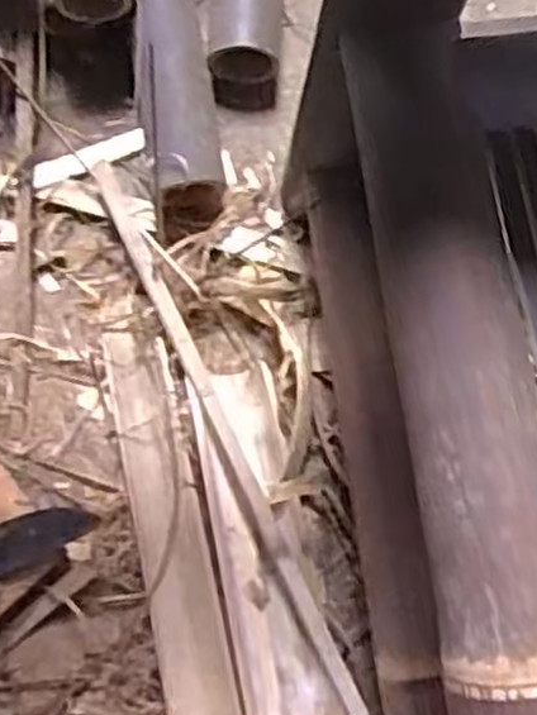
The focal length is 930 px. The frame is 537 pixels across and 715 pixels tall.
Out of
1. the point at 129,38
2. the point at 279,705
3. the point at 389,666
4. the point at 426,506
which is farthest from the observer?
the point at 129,38

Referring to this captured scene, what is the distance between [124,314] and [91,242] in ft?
0.232

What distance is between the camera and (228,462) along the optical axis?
72.3cm

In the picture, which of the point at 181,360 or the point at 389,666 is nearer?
the point at 389,666

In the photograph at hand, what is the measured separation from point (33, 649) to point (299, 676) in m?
0.201

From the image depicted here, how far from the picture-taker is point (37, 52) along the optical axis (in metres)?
0.777

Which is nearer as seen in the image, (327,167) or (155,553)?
(327,167)

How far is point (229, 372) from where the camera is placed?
0.774 metres

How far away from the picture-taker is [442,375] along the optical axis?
0.447 meters

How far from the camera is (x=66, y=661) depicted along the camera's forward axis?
0.731 m

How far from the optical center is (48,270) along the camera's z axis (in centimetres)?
78.1

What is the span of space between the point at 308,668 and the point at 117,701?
0.477 feet

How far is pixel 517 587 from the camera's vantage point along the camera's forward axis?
0.427 m

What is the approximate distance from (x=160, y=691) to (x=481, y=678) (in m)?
0.361

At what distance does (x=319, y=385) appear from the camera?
2.545 feet

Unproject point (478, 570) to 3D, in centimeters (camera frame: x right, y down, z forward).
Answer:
(9.4, 9.4, 43.5)

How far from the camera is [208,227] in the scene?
779 millimetres

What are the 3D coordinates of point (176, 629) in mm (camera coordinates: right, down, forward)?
(-68, 197, 708)

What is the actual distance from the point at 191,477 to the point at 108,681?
0.162 meters

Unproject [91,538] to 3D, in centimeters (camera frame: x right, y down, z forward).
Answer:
(-13.8, 13.9, 74.6)

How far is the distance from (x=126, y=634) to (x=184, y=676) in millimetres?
62

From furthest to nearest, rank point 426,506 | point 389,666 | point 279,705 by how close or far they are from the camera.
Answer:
point 279,705 → point 389,666 → point 426,506
